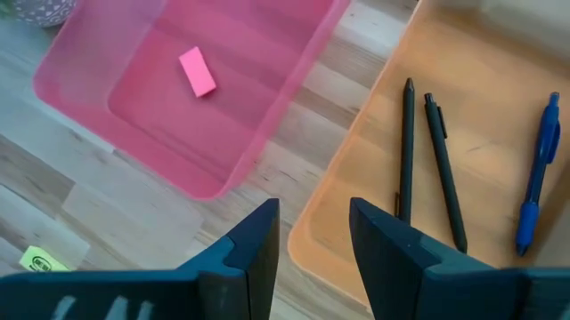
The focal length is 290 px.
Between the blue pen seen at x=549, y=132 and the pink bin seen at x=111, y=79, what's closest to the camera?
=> the blue pen
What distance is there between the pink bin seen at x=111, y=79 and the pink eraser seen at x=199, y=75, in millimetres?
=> ~97 millimetres
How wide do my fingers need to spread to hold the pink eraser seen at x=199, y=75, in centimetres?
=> ~2.2 centimetres
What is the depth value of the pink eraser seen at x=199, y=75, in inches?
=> ~11.2 inches
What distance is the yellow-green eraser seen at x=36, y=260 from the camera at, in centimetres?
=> ~29.0 centimetres
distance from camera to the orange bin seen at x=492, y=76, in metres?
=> ~0.262 metres
